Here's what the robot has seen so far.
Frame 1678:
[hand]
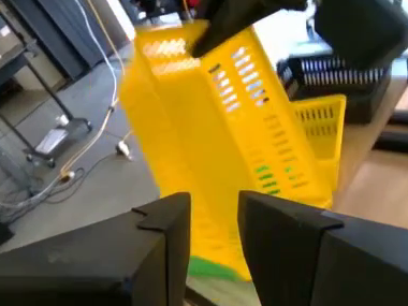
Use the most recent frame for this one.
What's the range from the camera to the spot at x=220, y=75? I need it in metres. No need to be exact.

0.3 metres

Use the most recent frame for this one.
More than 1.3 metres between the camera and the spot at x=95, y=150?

Yes

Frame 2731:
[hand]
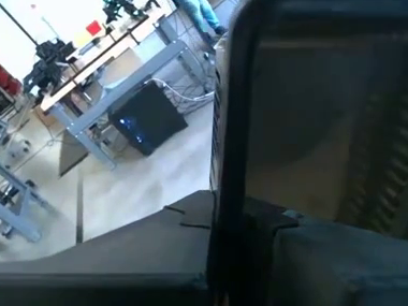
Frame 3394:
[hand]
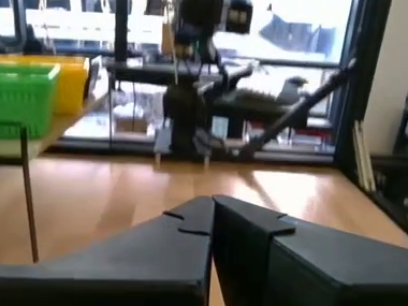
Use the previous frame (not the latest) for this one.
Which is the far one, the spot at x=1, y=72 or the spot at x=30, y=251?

The spot at x=1, y=72

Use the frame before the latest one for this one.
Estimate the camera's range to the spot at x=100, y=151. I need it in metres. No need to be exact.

2.5 metres

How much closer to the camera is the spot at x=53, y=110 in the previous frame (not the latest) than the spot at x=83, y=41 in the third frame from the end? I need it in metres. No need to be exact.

1.3 metres

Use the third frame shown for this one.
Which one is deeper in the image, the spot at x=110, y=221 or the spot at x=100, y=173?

The spot at x=100, y=173

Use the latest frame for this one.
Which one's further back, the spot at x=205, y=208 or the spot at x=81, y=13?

The spot at x=81, y=13

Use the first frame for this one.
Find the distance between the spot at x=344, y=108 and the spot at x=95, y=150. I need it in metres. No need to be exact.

2.3 metres

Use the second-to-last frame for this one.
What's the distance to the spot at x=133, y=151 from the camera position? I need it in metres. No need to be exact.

2.6 metres

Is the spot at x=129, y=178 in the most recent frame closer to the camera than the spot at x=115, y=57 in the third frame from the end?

Yes

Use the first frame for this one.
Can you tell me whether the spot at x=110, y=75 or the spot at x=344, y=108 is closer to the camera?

The spot at x=344, y=108

